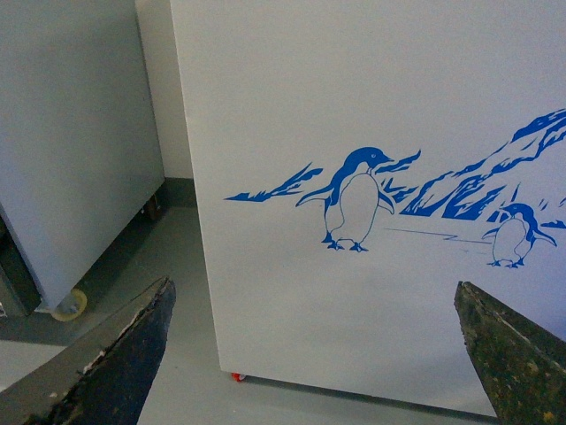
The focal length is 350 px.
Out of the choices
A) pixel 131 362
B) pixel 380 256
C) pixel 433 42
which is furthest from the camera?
pixel 380 256

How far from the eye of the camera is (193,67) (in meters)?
0.341

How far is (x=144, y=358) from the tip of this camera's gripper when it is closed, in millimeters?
47

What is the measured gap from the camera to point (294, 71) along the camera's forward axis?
1.073 feet

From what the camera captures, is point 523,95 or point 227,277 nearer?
point 523,95

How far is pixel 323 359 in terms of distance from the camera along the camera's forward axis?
0.529m

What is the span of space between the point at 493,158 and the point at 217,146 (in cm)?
27.5

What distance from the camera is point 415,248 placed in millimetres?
393

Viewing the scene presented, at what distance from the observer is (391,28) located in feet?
0.973

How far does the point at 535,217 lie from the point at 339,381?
364mm

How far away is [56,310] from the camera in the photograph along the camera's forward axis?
69.2 cm

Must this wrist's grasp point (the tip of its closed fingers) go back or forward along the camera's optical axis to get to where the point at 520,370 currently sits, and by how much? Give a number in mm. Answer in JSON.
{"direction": "back", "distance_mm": 26}

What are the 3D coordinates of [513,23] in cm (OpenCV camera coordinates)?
(18.6, -15.6, 28.2)

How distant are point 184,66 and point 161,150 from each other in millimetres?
802

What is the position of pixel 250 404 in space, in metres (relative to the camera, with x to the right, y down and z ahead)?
(-0.055, 0.319, 0.600)

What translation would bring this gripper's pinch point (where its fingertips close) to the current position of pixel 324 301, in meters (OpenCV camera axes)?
(0.045, 0.089, 0.363)

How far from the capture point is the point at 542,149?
0.321 m

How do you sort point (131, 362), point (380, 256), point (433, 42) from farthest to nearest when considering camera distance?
1. point (380, 256)
2. point (433, 42)
3. point (131, 362)

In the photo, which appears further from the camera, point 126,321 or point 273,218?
point 273,218

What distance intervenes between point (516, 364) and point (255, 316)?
1.497ft

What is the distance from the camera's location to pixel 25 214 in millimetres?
575

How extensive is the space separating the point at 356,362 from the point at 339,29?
1.425 feet

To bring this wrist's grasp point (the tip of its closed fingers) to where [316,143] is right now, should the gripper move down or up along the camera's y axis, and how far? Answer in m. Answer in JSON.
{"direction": "up", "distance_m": 0.096}

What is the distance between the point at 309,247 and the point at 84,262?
0.583 meters

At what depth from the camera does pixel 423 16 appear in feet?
0.951

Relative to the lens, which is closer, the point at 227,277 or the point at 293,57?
the point at 293,57

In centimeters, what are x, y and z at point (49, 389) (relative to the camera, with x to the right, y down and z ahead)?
(-4.0, 3.0, 6.0)
